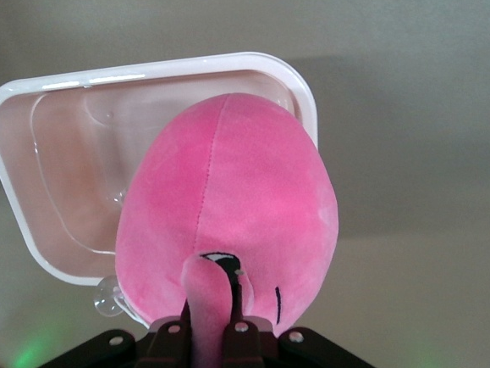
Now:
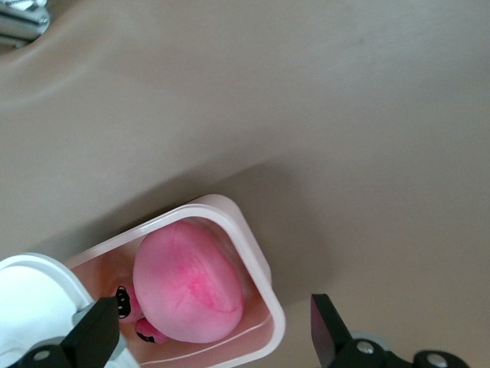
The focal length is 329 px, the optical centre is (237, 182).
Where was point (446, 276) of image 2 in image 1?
[474, 262]
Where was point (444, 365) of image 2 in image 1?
on the gripper
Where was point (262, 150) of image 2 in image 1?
[348, 37]
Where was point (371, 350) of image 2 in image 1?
on the gripper
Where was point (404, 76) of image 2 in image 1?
out of view
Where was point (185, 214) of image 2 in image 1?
[251, 64]
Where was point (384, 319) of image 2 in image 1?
[385, 285]
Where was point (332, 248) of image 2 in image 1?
[370, 191]
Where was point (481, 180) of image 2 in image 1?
out of view
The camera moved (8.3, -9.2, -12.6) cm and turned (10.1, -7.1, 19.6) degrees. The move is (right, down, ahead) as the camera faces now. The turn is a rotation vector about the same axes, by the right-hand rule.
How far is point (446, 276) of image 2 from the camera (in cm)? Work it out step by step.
Same point in image 1: (474, 262)
Lens distortion: small
Corrected for the turn = (474, 262) rotated by (-10.1, 7.1, -19.6) degrees = (580, 231)
Shift in x = 580 - 446 = 134 px
Pixels from centre = 580 - 237 = 343 px
Depth = (focal length · move right - pixels from centre · move ahead) / shift = (329 · 8.3 - 343 · (-12.6)) / 134 = (2730.7 - (-4321.8)) / 134 = 7052.5 / 134 = 52.6 cm
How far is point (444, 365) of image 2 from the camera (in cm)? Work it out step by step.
Same point in image 1: it moves with the camera, so can't triangulate
Depth by eye ≈ 9.2 cm
